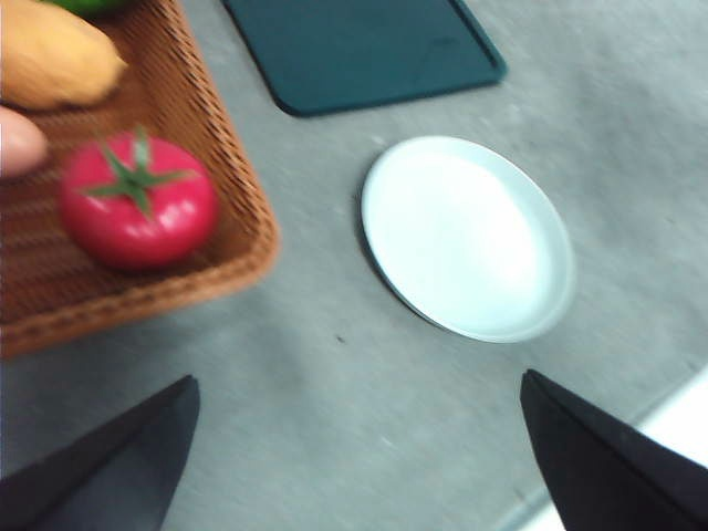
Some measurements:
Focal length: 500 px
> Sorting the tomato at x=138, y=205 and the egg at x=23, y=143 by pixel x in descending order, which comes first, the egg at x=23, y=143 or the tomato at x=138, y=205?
The tomato.
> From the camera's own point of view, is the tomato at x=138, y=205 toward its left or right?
Left.
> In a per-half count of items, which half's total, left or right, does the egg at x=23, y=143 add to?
Left.
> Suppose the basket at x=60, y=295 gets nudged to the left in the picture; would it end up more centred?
No.
